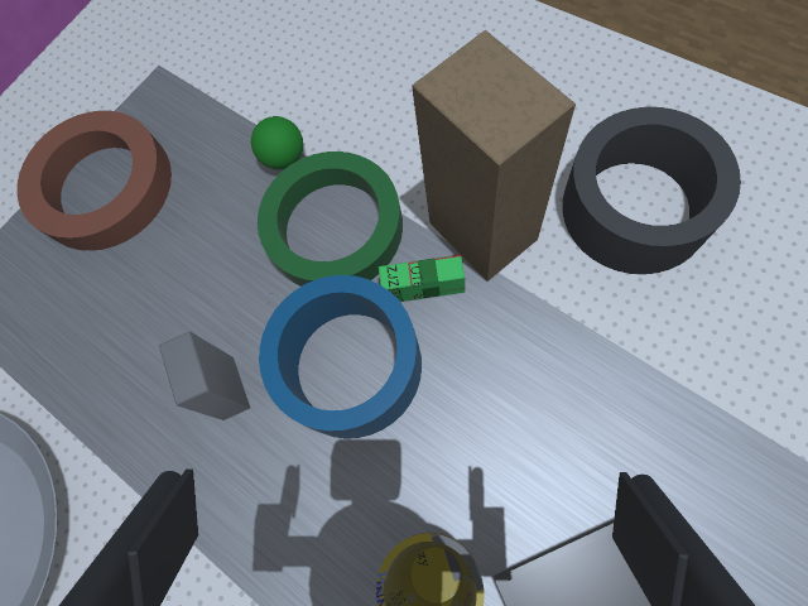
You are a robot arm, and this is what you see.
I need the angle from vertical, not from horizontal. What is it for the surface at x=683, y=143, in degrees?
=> 0
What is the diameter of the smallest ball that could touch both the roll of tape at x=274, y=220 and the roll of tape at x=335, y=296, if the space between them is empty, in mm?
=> 7
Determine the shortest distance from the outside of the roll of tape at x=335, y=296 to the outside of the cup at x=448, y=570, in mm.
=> 68
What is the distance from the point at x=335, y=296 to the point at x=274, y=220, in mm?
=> 87
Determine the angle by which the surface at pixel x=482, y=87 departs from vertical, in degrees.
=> 90
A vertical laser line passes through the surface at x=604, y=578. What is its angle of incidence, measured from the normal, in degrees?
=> 0
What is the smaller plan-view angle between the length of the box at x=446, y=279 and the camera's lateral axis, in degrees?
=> 7
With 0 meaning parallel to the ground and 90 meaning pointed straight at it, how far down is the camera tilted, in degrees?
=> 70
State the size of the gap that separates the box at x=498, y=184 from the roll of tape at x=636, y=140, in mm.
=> 23
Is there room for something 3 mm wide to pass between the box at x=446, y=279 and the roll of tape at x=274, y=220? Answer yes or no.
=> Yes.
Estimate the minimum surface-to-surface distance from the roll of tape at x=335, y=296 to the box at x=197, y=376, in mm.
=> 26
